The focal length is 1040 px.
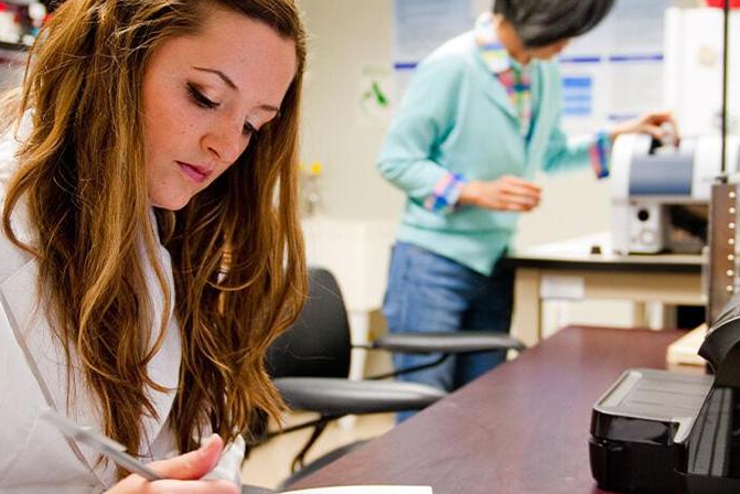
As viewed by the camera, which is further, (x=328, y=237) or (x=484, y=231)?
(x=328, y=237)

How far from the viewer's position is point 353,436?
4238 millimetres

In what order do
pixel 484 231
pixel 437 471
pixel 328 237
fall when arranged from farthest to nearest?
pixel 328 237 → pixel 484 231 → pixel 437 471

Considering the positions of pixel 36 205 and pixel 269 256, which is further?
pixel 269 256

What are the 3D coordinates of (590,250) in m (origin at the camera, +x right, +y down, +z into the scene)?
(0.60, 0.01, 2.84)

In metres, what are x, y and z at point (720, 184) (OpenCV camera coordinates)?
(0.59, -0.10, 1.76)

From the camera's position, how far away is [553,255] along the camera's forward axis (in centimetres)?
269

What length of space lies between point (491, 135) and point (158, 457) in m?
1.47

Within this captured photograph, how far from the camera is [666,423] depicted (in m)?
1.11

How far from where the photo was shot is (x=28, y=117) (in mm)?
1045

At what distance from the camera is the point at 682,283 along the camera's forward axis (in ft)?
8.56

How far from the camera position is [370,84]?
16.2 ft

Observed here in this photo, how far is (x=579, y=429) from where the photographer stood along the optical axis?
1.42 m

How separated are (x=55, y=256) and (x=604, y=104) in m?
3.90

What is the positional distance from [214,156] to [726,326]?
1.79 ft

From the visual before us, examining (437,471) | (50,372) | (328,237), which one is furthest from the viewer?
(328,237)

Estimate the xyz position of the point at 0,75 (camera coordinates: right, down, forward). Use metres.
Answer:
(-1.20, -0.56, 3.32)

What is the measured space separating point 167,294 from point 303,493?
0.85 ft

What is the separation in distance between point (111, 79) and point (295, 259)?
1.32ft

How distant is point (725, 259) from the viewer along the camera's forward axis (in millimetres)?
1766

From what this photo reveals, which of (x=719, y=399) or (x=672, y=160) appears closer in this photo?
(x=719, y=399)

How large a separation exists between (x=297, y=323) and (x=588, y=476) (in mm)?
929

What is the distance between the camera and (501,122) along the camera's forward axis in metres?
2.45
